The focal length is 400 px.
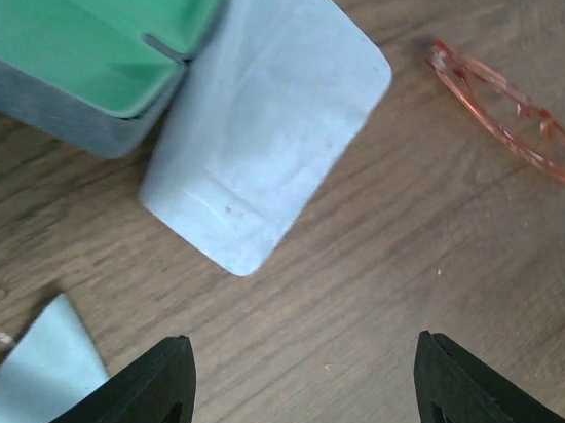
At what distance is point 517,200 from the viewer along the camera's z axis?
24.7cm

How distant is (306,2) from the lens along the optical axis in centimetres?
20.0

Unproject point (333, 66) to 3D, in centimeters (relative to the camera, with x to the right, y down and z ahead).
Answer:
(2.6, -7.5, 20.6)

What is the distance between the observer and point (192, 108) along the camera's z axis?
0.186 metres

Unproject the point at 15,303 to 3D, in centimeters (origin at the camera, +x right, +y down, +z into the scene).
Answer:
(-10.8, 3.7, 16.7)

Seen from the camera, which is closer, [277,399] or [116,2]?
[116,2]

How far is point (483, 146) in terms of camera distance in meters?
0.237

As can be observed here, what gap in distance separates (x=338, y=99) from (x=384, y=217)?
0.068m

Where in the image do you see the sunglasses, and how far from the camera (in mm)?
(525, 126), 247 mm

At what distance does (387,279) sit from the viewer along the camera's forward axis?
0.220 m

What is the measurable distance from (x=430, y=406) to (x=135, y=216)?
14.1 centimetres

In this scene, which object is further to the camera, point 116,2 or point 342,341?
point 342,341

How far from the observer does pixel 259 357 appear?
199 millimetres

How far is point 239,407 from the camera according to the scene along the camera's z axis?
0.197 m

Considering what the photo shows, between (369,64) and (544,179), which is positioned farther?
(544,179)

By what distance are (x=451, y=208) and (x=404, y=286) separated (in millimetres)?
54

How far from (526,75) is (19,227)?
0.947ft

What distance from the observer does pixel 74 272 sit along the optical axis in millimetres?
173
